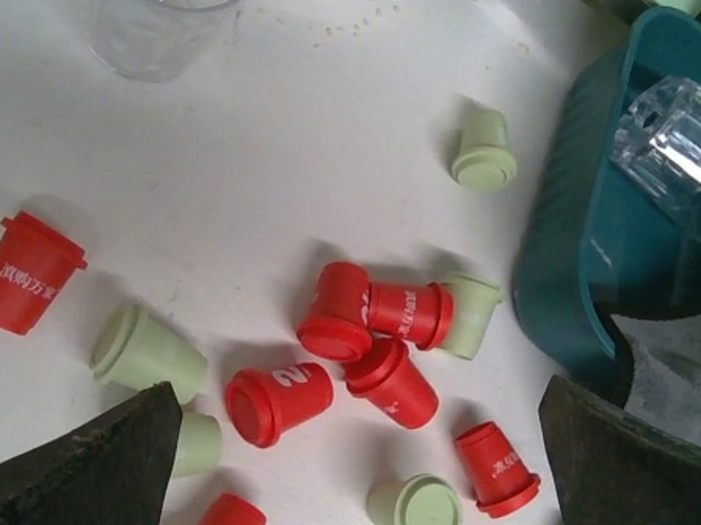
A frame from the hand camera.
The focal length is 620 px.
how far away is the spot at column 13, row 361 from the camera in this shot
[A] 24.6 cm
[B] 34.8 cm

[A] 24.6 cm

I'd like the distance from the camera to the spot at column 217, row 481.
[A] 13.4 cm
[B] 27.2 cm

[B] 27.2 cm

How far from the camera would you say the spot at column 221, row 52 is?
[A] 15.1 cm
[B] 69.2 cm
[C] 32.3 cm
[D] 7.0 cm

[C] 32.3 cm

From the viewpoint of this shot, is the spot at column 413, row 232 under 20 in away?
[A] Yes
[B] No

[A] Yes

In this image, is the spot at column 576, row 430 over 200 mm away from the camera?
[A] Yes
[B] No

[B] No

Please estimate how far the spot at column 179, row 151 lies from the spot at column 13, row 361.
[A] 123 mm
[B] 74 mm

[A] 123 mm

